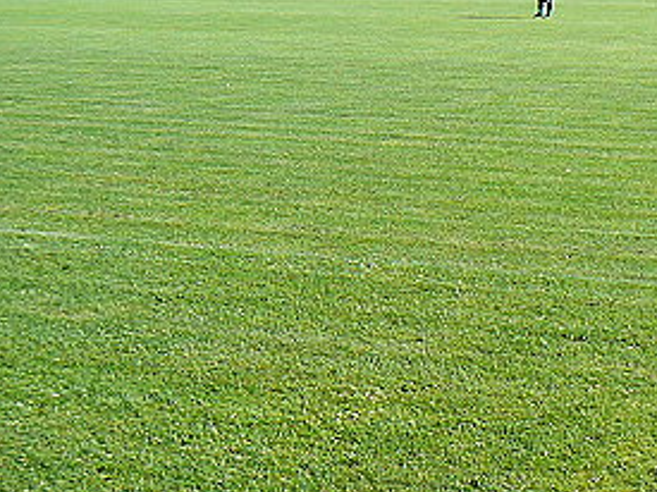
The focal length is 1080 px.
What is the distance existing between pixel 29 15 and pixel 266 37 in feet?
27.4

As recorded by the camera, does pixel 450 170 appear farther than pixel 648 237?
Yes

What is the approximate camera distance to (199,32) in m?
22.1

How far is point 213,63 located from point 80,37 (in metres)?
5.57

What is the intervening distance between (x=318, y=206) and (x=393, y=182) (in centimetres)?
90

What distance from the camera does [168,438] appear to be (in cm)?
433

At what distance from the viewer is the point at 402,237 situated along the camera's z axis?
7000 mm

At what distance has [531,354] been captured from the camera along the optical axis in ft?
16.3

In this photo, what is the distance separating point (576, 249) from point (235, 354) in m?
2.49

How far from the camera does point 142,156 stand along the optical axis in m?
9.70

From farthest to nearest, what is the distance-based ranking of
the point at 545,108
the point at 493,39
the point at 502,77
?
1. the point at 493,39
2. the point at 502,77
3. the point at 545,108

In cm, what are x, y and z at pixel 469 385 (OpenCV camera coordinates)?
(62, 61, 466)

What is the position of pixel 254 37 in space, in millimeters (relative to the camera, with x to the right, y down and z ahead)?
(-1394, -4029, 21106)

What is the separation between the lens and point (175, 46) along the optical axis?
19.1m

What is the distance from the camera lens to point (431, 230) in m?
7.13

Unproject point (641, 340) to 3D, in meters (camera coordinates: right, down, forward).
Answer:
(1.51, 0.46, 5.08)

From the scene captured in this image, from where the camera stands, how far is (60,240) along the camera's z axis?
7210 millimetres

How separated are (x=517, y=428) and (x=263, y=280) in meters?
2.38

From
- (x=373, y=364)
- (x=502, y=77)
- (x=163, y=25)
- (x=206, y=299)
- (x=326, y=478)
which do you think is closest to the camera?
(x=326, y=478)

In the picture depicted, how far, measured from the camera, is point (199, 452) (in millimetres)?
4195

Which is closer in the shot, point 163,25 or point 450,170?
point 450,170

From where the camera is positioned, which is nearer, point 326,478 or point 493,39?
point 326,478

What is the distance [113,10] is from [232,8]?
317cm
